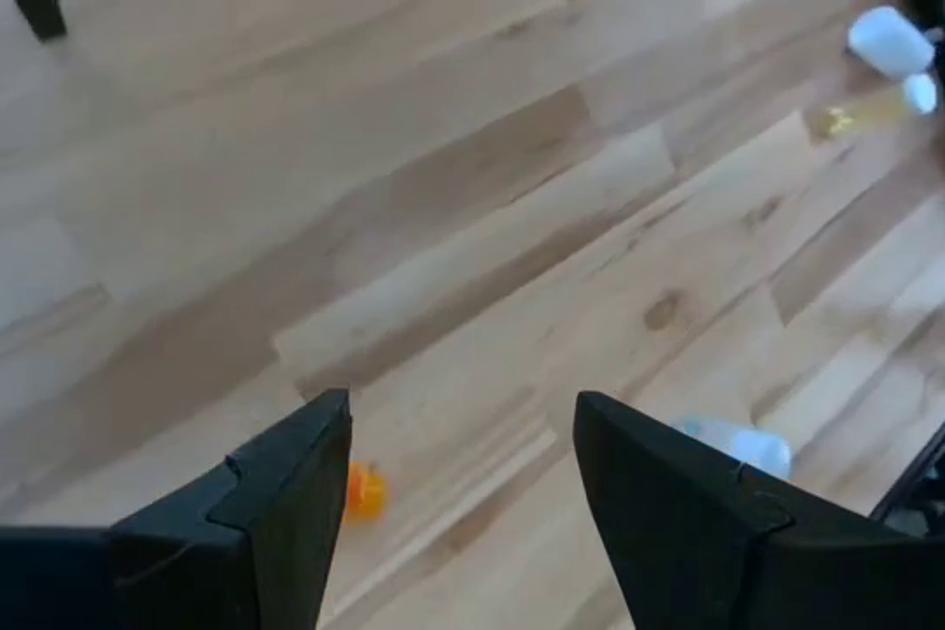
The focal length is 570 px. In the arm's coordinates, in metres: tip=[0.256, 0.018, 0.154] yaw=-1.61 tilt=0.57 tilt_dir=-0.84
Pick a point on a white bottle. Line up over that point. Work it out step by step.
White bottle: pixel (755, 447)
Spot straight below the gripper: (289, 373)
Error right in the image ≈ 0.248 m
Error up in the image ≈ -0.044 m
Image right, in the arm's axes = (cos(yaw), sin(yaw)) = (cos(-1.61), sin(-1.61)) = (-0.039, -0.999)
Image up, in the arm's axes = (-sin(yaw), cos(yaw)) = (0.999, -0.039)
Move = error right × image right + error up × image up = 0.248 × (-0.039, -0.999) + (-0.044) × (0.999, -0.039) = (-0.054, -0.246) m
New position = tip + move = (0.256, 0.018) + (-0.054, -0.246) = (0.202, -0.228) m
Length of the move = √((-0.054)² + (-0.246)²) = 0.252 m
Lined up already (within 0.02 m)? 0.252 ≥ 0.02, so no
